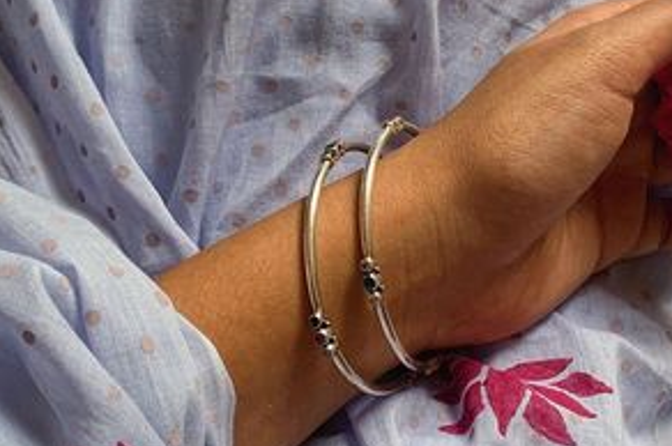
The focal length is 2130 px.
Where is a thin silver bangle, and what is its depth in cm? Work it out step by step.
Position in the image: (371, 263)
Opposite edges: (390, 118), (406, 366)
Apparent size = sqrt((406 - 390)**2 + (366 - 118)**2) = 249 px
Physical size ~ 6.2 cm
Distance from the camera = focal length * physical size / apparent size = 2130 * 6.2 / 249 = 53.0 cm
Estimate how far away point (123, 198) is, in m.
0.547
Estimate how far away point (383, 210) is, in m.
0.539
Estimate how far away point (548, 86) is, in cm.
53.8
